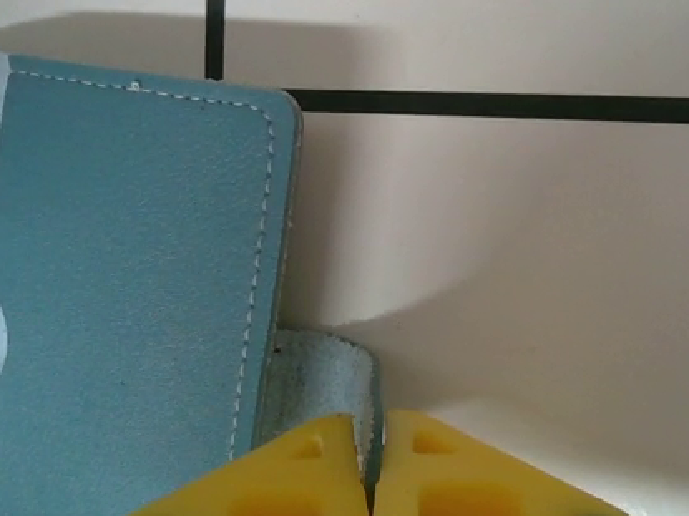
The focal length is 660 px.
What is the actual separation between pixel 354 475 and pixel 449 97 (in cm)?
6.2

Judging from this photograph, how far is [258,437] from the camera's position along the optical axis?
0.358ft

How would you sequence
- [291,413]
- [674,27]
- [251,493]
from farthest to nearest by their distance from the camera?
[291,413] > [674,27] > [251,493]

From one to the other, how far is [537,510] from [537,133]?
59mm

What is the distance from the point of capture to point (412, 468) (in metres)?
0.075

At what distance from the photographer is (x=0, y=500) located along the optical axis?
5.14 inches

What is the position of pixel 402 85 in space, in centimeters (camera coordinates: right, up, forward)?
(1.0, 2.9, 10.8)

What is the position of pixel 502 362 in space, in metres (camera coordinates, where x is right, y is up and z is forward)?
(0.026, -0.017, 0.111)

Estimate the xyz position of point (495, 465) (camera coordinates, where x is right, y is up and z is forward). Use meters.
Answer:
(0.017, -0.023, 0.076)

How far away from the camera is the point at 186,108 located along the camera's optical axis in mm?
102

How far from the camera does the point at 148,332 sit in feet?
0.362

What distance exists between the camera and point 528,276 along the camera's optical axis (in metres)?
0.107

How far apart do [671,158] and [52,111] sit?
0.102 m

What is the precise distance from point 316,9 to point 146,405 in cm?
7.4

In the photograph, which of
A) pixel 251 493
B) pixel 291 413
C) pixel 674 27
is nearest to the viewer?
pixel 251 493

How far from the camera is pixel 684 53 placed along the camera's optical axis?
9.5 cm

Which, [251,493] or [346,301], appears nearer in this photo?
[251,493]

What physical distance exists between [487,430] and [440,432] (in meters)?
0.032

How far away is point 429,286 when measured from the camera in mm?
113

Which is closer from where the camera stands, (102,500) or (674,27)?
(674,27)

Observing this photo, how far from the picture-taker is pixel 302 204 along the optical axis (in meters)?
0.117

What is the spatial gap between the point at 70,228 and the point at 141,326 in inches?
0.86

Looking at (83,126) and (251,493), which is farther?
(83,126)
